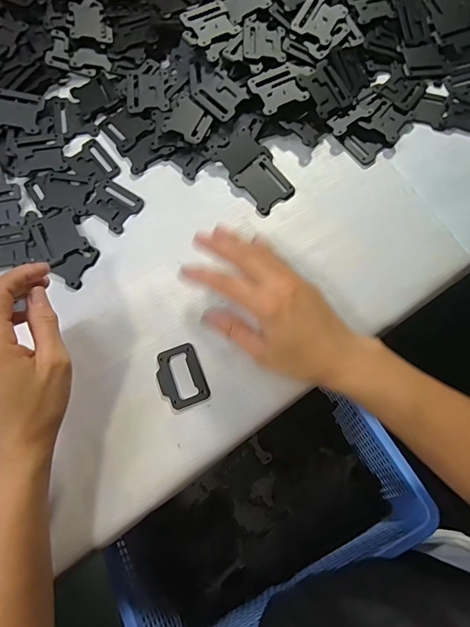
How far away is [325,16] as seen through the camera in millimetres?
415

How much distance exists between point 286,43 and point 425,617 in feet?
1.59

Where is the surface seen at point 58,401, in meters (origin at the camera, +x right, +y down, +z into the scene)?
(-0.123, 0.061, 0.278)

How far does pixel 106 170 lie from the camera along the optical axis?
0.41 meters

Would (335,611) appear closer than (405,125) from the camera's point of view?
Yes

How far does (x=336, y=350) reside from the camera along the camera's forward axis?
28.6cm

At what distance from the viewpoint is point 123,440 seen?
0.34 meters

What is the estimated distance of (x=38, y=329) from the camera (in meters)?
0.28

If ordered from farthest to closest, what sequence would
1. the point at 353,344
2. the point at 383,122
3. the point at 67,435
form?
the point at 383,122
the point at 67,435
the point at 353,344

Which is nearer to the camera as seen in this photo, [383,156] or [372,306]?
[372,306]

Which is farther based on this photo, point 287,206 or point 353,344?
point 287,206

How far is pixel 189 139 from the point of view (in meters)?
0.40

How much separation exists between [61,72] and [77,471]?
41.2 cm

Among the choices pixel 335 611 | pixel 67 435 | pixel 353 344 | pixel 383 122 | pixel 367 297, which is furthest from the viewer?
pixel 383 122

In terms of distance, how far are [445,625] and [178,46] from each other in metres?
0.54

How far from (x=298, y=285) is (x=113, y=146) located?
261 mm

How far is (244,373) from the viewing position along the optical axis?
1.146ft

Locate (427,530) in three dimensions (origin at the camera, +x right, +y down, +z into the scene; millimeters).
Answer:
(173, 195, 359)

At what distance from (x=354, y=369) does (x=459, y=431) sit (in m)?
0.09

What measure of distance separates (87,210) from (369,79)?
334 millimetres

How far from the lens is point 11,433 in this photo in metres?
0.26

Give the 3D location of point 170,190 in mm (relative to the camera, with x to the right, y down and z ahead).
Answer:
(-65, -124, 404)

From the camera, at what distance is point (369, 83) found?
1.439ft
